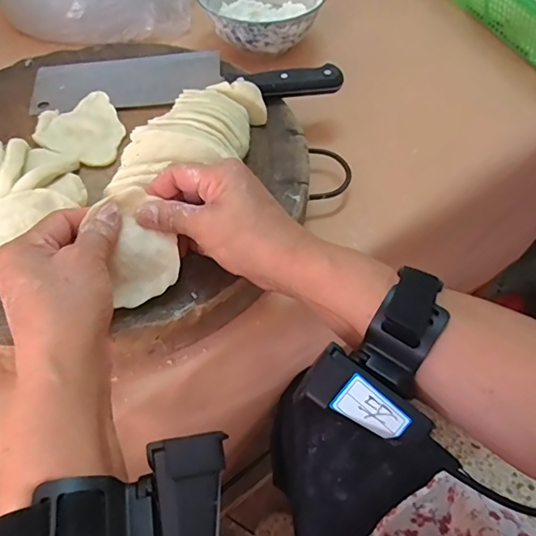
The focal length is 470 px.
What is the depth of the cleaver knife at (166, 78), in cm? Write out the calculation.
Edge pixels: (33, 88), (337, 68)
Real size across the view: about 29.4 cm
Size in the image = sqrt((337 - 33)^2 + (88 - 68)^2) = 305 px
Depth = focal length * real size / size in the image = 470 * 29.4 / 305 = 45.3 cm
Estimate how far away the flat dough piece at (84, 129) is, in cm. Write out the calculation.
Edge pixels: (31, 134), (126, 134)
Real size across the view: about 8.2 cm
Size in the image = 126 - 31 = 95 px
Depth = focal length * real size / size in the image = 470 * 8.2 / 95 = 40.6 cm
